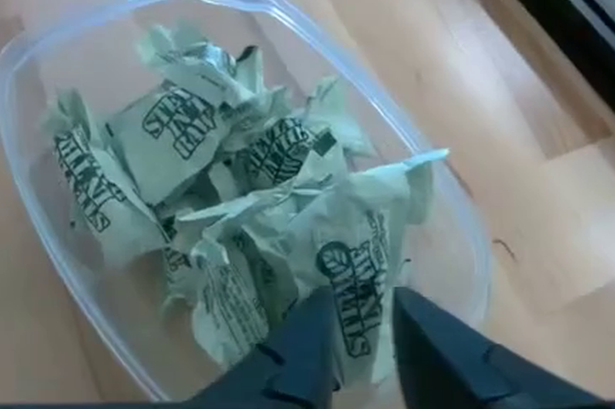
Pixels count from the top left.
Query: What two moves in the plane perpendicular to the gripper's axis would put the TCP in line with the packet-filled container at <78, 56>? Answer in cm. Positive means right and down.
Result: [-11.5, -5.8]
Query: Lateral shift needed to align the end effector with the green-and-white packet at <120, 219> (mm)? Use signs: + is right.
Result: -68
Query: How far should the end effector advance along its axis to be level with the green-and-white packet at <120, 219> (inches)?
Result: 0.9
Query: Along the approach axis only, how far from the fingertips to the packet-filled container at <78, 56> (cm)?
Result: 11.0
